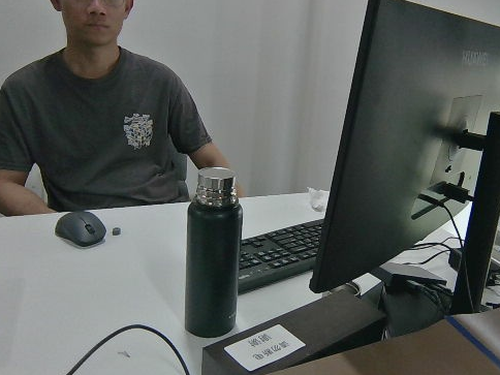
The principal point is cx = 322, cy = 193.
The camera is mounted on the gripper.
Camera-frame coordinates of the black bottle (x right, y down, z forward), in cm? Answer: (-13.7, 7.6, 60.6)
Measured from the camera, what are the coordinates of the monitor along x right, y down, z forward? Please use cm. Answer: (12.6, -6.3, 59.1)
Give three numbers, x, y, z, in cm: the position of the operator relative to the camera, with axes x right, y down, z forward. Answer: (-59.8, -18.1, 124.6)
